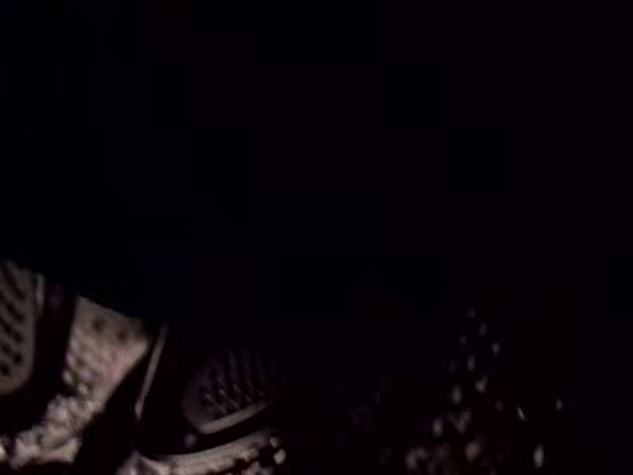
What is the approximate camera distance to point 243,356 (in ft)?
0.21
